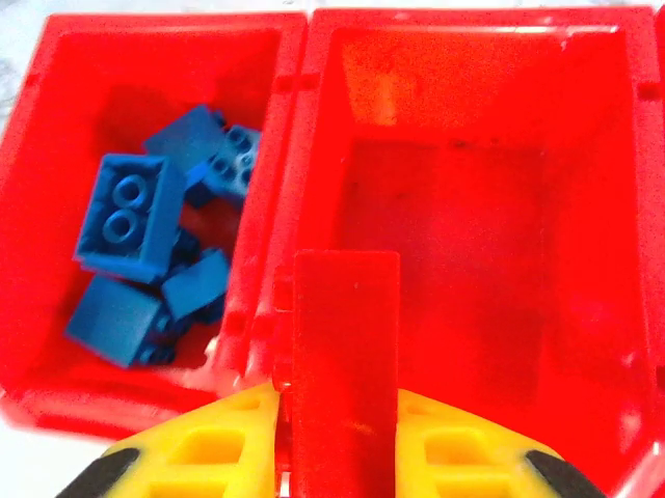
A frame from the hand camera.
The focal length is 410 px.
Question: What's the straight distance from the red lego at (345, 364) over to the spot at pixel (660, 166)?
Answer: 11.9 centimetres

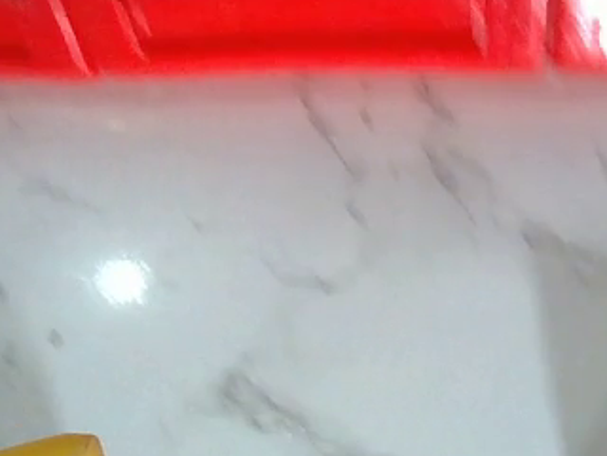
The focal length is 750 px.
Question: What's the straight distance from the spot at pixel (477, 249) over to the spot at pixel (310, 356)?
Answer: 5.6 centimetres

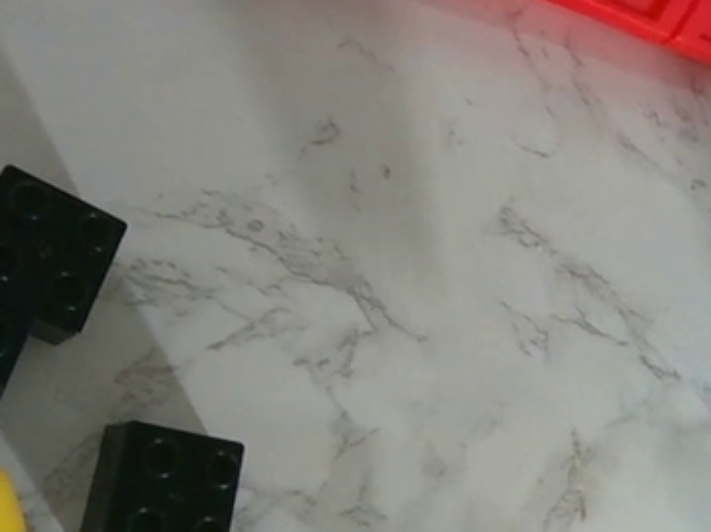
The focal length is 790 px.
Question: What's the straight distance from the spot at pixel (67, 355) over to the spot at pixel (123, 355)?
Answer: 1.5 centimetres

